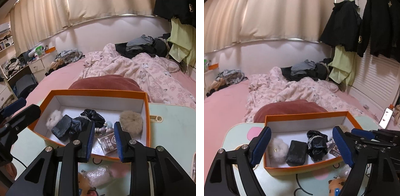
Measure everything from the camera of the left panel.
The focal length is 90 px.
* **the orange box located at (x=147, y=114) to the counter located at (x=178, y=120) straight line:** 12.1 cm
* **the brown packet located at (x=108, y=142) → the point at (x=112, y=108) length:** 8.4 cm
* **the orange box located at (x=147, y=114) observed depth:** 12.7 cm
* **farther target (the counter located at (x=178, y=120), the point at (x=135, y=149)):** the counter located at (x=178, y=120)
